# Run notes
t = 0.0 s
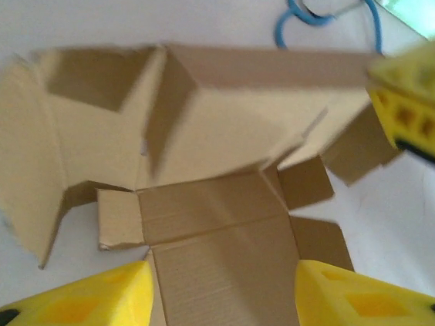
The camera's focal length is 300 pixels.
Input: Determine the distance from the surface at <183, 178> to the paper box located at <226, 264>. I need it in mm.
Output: 86 mm
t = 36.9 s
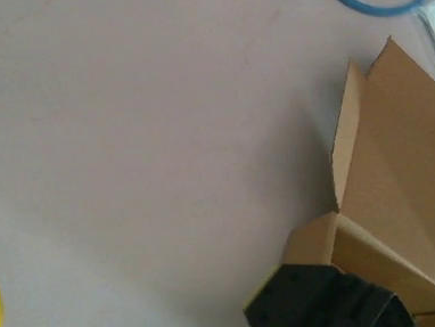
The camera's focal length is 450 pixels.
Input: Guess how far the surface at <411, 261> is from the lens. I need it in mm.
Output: 358 mm
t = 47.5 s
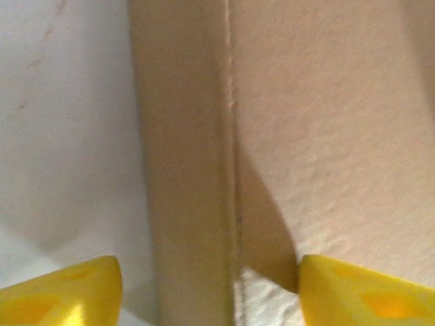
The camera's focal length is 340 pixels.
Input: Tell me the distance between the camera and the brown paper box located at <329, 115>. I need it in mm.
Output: 95 mm
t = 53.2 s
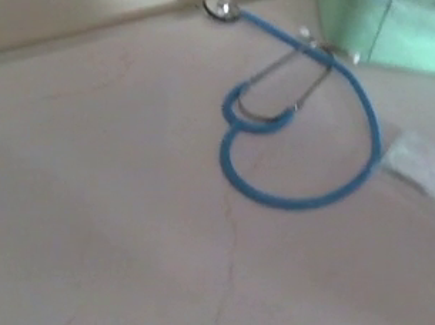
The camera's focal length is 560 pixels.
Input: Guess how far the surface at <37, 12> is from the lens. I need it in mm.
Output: 618 mm
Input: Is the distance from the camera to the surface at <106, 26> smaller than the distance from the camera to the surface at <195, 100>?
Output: no
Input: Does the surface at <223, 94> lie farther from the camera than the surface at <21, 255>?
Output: yes
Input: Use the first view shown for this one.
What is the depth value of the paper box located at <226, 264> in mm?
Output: 269 mm
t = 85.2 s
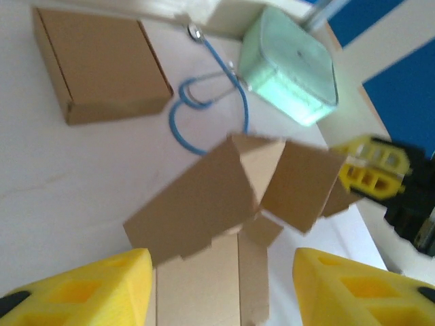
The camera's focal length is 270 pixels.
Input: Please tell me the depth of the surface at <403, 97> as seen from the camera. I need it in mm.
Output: 643 mm
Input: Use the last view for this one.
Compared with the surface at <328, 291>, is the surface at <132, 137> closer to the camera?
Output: no
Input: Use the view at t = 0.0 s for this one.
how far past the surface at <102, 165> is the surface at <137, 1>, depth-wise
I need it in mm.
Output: 115 mm
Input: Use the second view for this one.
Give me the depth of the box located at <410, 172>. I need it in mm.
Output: 402 mm
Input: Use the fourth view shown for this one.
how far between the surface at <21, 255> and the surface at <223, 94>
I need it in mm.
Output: 260 mm
